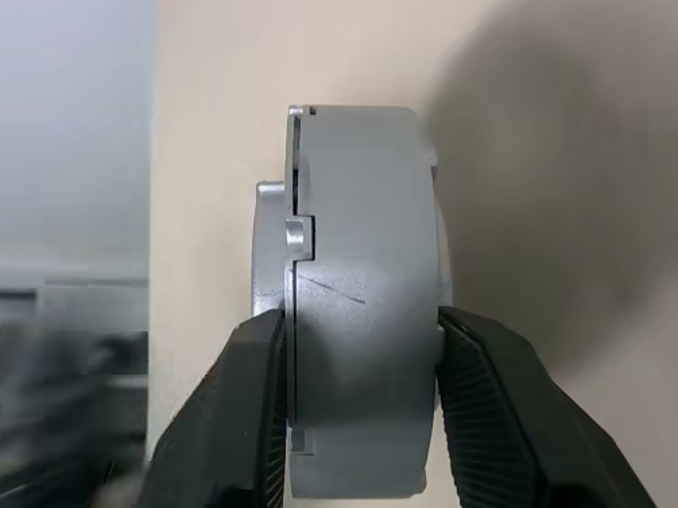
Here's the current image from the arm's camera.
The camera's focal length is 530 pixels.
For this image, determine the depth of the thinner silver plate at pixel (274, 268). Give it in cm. 9.4 centimeters.
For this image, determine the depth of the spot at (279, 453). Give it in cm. 7.2 centimeters.
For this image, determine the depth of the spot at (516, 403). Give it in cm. 6.7 centimeters.
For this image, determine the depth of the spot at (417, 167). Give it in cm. 9.2 centimeters.
